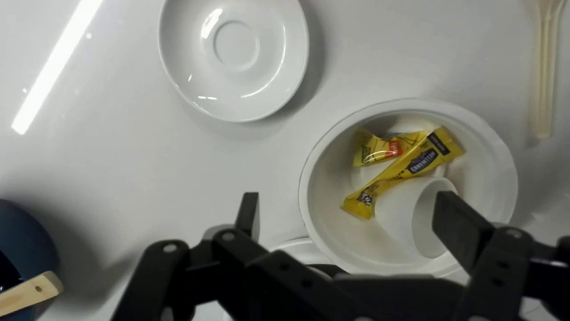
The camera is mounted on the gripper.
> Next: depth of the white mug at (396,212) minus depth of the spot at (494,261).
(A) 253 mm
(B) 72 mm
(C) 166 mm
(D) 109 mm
(C) 166 mm
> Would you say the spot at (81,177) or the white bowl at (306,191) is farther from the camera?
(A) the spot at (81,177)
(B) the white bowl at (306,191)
(A) the spot at (81,177)
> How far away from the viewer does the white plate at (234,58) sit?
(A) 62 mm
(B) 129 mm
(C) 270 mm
(C) 270 mm
